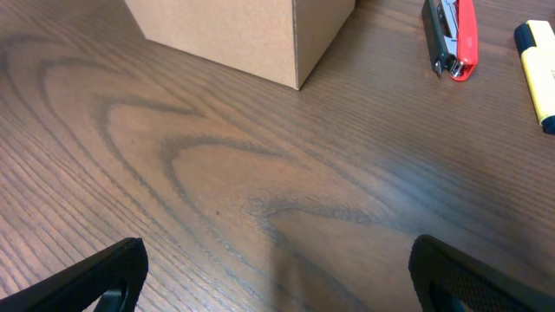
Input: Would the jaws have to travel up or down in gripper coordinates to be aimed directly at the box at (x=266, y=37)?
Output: Up.
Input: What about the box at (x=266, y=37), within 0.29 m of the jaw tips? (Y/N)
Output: Y.
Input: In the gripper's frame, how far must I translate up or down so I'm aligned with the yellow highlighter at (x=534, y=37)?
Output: 0.063 m up.
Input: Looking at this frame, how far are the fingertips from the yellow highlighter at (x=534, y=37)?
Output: About 0.298 m.
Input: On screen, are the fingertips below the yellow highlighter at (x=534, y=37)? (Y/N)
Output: Y.
